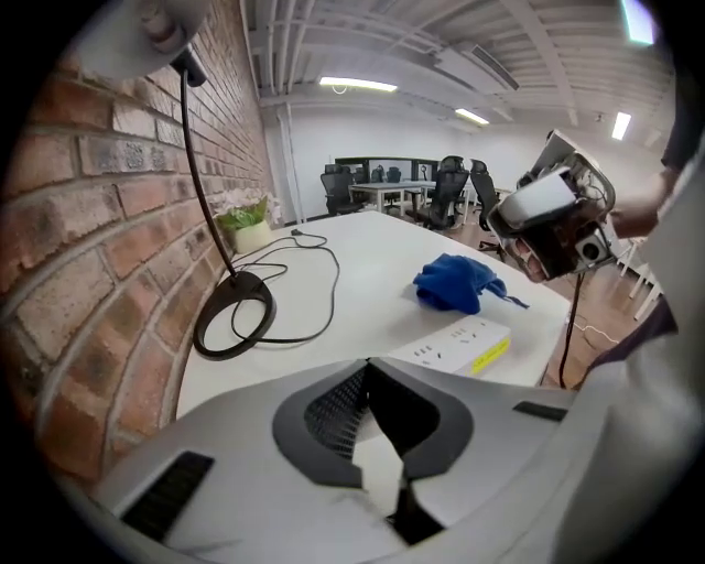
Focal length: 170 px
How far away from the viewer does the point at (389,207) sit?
It's about 3572 millimetres away.
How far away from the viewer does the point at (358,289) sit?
It's about 276 millimetres away.
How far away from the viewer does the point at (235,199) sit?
It's about 372 millimetres away.
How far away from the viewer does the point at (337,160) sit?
It's about 3257 millimetres away.
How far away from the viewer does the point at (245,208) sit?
It's about 407 millimetres away.
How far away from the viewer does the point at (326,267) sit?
It's about 347 millimetres away.
